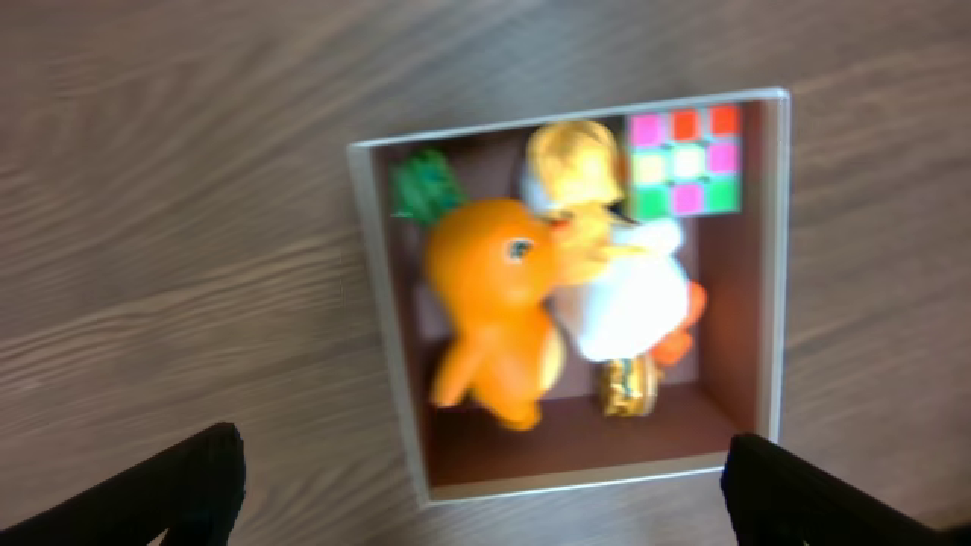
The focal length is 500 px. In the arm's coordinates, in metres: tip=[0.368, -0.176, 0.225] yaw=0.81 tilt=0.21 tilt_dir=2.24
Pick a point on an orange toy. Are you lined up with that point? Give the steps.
Orange toy: at (490, 257)
Going straight down, the gripper lands at: (476, 275)
Error right in the image ~ 0.007 m
Error up in the image ~ 0.009 m
Image right, in the arm's axes = (cos(yaw), sin(yaw)) = (cos(0.81), sin(0.81)) = (0.689, 0.724)
Image up, in the arm's axes = (-sin(yaw), cos(yaw)) = (-0.724, 0.689)
Move = error right * image right + error up * image up = 0.007 * (0.689, 0.724) + 0.009 * (-0.724, 0.689) = (-0.002, 0.011) m
New position = tip + move = (0.368, -0.176) + (-0.002, 0.011) = (0.366, -0.165) m
Distance to move = sqrt((-0.002)**2 + 0.011**2) = 0.011 m
Lined up (within 0.02 m)? 0.011 < 0.02, so yes
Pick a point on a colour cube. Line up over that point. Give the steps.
Colour cube: at (683, 141)
Going straight down, the gripper lands at: (476, 275)
Error right in the image ~ 0.105 m
Error up in the image ~ 0.062 m
Image right, in the arm's axes = (cos(yaw), sin(yaw)) = (cos(0.81), sin(0.81)) = (0.689, 0.724)
Image up, in the arm's axes = (-sin(yaw), cos(yaw)) = (-0.724, 0.689)
Move = error right * image right + error up * image up = 0.105 * (0.689, 0.724) + 0.062 * (-0.724, 0.689) = (0.027, 0.119) m
New position = tip + move = (0.368, -0.176) + (0.027, 0.119) = (0.395, -0.057) m
Distance to move = sqrt(0.027**2 + 0.119**2) = 0.122 m
Lined up to begin with (within 0.02 m)? 0.122 >= 0.02, so no
